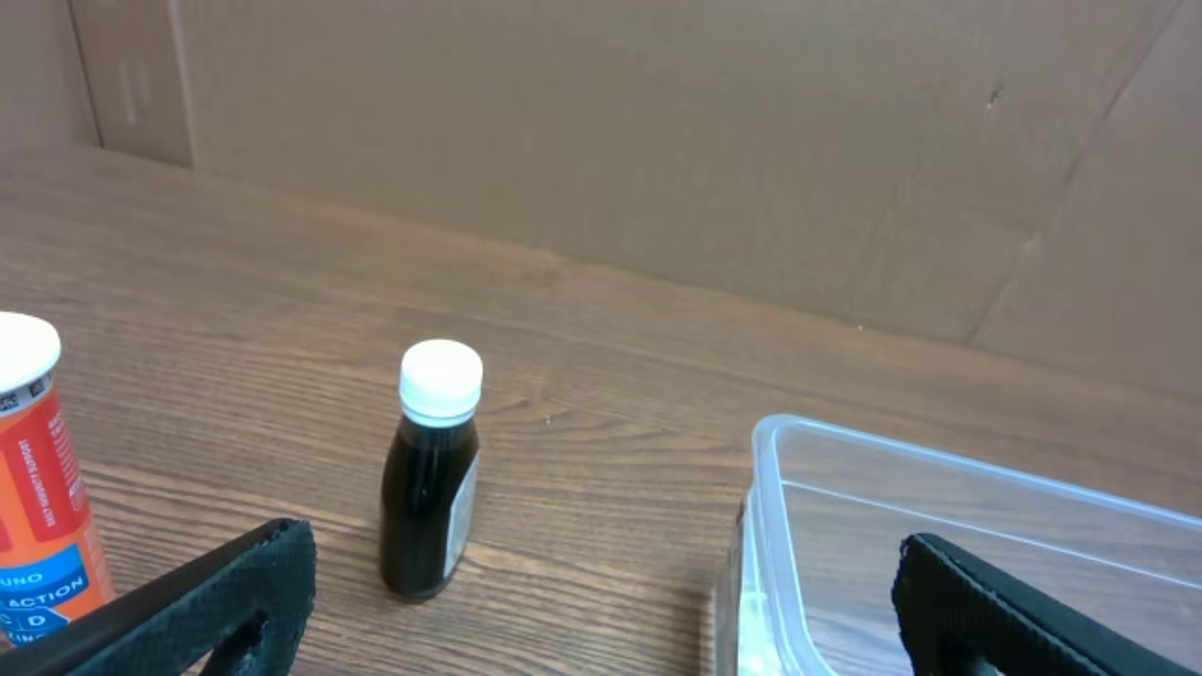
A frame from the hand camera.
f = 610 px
Prompt: Would panning the wrist camera slightly left bring the container @ column 785, row 628 nearer the image centre?
Response: No.

Prompt: Would tapping the container @ column 785, row 628 from the right move it closer to the middle of the image?
Response: Yes.

Prompt: Suppose the picture is drawn on a screen starting at its top row. Which shows up first, the dark bottle @ column 427, row 491 or the white cap @ column 440, row 363?
Response: The white cap.

